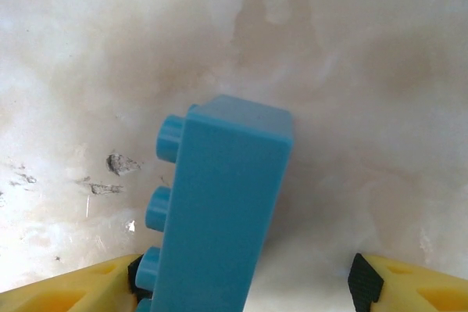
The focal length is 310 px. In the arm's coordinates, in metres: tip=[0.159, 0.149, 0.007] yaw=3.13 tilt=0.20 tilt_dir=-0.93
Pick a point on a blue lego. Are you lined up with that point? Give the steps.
Blue lego: at (230, 148)
Going straight down, the gripper lands at: (252, 269)
Gap right in the image ~ -0.002 m
Gap up in the image ~ 0.044 m
Image right, in the arm's axes = (cos(yaw), sin(yaw)) = (cos(3.13), sin(3.13)) = (-1.000, 0.012)
Image up, in the arm's axes = (-sin(yaw), cos(yaw)) = (-0.012, -1.000)
Move = gap right * image right + gap up * image up = -0.002 * (-1.000, 0.012) + 0.044 * (-0.012, -1.000) = (0.001, -0.044) m
Goal = tip + move = (0.159, 0.149) + (0.001, -0.044) = (0.160, 0.105) m
Distance to move = sqrt(0.001**2 + (-0.044)**2) = 0.044 m
Lined up (within 0.02 m)? 0.044 >= 0.02, so no
